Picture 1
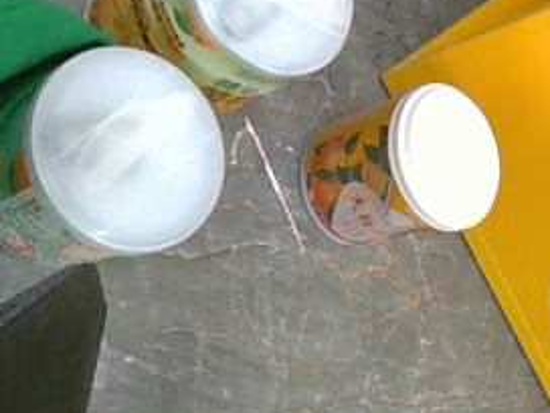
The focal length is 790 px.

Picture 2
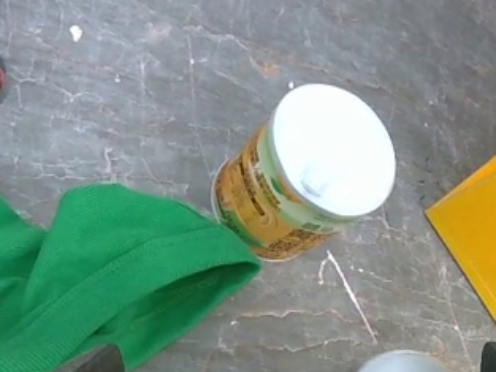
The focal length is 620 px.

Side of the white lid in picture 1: left.
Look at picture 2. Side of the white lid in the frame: right.
